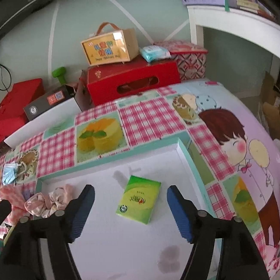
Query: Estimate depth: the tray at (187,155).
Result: about 19.9 cm
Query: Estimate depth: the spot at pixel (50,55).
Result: about 44.0 cm
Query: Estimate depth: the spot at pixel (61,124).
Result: about 33.9 cm
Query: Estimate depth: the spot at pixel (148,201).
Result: about 16.3 cm
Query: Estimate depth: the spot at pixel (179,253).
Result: about 12.7 cm
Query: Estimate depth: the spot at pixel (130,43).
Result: about 39.9 cm
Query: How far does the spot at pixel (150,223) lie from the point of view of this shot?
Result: about 16.3 cm
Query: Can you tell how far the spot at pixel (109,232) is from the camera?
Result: about 16.0 cm
